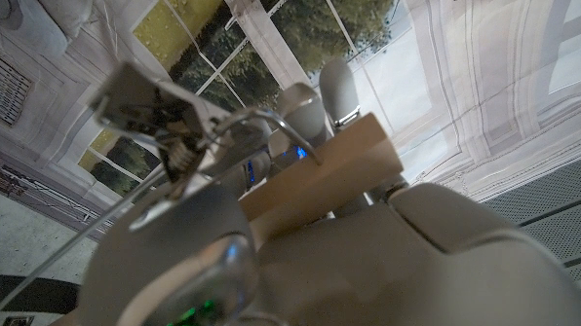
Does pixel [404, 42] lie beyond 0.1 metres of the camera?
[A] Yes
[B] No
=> A
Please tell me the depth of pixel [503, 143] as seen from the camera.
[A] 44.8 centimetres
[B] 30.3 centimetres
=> A
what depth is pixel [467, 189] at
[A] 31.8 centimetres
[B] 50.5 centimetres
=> B
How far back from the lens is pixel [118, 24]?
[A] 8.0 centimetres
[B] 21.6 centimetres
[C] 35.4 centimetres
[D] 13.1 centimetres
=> C
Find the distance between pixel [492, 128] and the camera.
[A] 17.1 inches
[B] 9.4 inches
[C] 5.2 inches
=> A
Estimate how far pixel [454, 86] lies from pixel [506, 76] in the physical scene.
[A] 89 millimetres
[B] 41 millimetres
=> A
